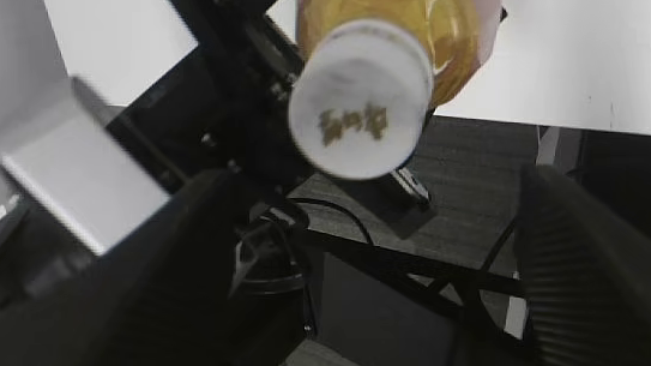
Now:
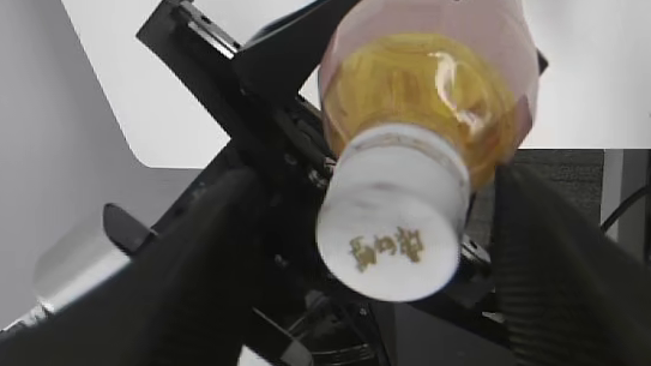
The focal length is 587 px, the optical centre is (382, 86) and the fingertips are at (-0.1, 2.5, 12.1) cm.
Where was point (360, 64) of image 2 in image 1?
out of view
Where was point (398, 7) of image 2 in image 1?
out of view
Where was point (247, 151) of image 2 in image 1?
[212, 59]
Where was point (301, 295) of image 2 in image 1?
[247, 207]
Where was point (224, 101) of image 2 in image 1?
[196, 7]
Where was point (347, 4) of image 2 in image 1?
out of view
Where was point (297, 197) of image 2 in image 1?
[257, 107]
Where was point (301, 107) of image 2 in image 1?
[269, 26]
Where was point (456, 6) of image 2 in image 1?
out of view
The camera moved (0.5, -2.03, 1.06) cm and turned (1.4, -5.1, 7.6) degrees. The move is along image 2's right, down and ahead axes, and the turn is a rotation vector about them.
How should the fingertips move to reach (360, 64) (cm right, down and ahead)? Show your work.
In image 1: out of view, so can't triangulate
Estimated depth ~ 14.2 cm
Right of the camera = (x - centre x) * depth / focal length = (360 - 382) * 14.2 / 587 = -0.5 cm
Down from the camera = (y - centre y) * depth / focal length = (64 - 86) * 14.2 / 587 = -0.5 cm
Offset = (right, down, depth) - fingertips = (-0.5, -0.5, 14.2) - (-0.1, 2.5, 12.1) = (-0.4, -3.0, 2.1) cm
Is that point where the fingertips would close? no
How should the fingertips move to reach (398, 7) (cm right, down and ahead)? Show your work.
In image 1: out of view, so can't triangulate
Estimated depth ~ 15.1 cm
Right of the camera = (x - centre x) * depth / focal length = (398 - 382) * 15.1 / 587 = 0.4 cm
Down from the camera = (y - centre y) * depth / focal length = (7 - 86) * 15.1 / 587 = -2.0 cm
Offset = (right, down, depth) - fingertips = (0.4, -2.0, 15.1) - (-0.1, 2.5, 12.1) = (0.5, -4.5, 3.0) cm
Is that point where the fingertips would close? no
